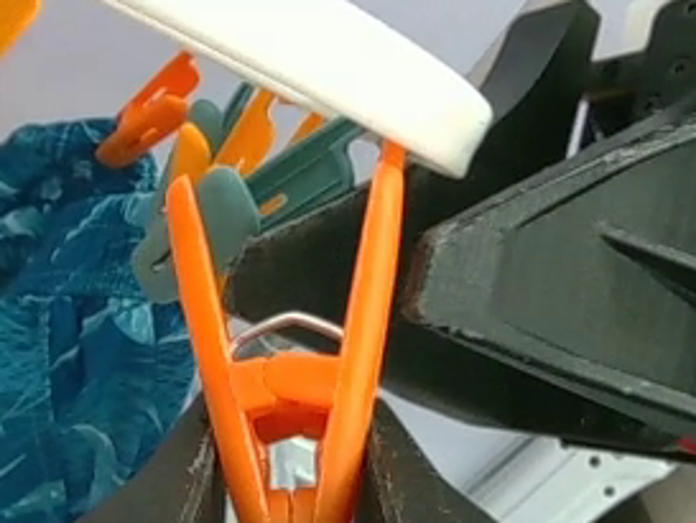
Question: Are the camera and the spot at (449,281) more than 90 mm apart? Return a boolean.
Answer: True

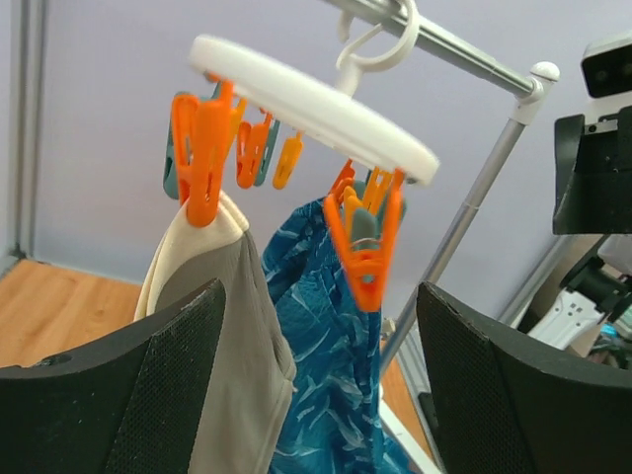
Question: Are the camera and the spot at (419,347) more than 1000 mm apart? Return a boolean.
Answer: False

